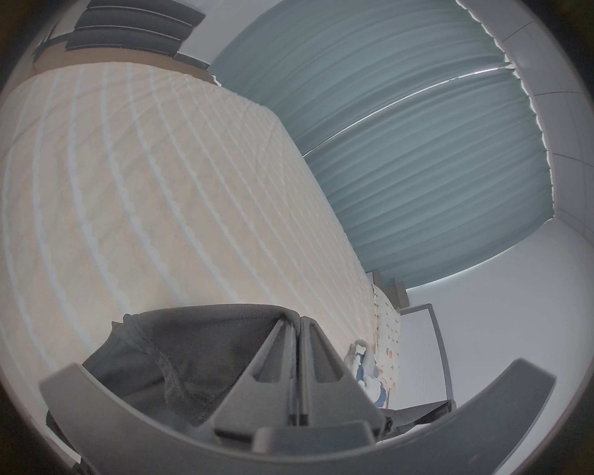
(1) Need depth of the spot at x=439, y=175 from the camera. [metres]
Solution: The spot at x=439, y=175 has a depth from the camera of 0.98 meters.
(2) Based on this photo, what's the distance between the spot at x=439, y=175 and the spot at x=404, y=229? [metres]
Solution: The real-world distance between the spot at x=439, y=175 and the spot at x=404, y=229 is approximately 0.55 meters.
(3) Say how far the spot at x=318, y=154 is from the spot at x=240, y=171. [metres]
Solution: The spot at x=240, y=171 lies at a distance from the spot at x=318, y=154 of about 1.04 meters.
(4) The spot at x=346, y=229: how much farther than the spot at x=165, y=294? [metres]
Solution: Compared with the spot at x=165, y=294, the spot at x=346, y=229 is farther from the lens by 1.28 meters.
